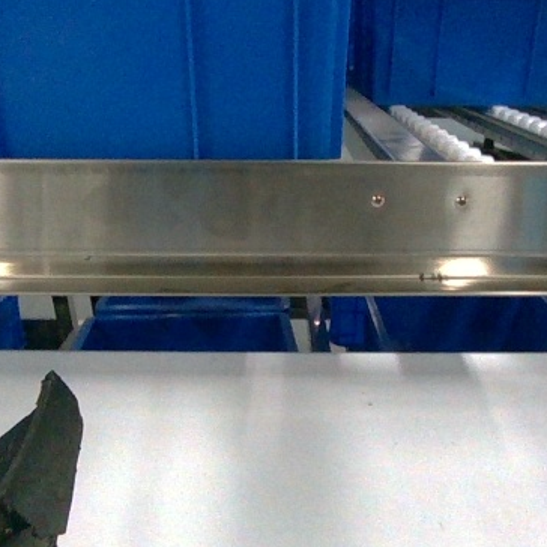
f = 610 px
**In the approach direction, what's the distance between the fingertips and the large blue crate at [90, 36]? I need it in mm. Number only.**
325

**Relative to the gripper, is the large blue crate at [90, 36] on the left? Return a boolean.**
True

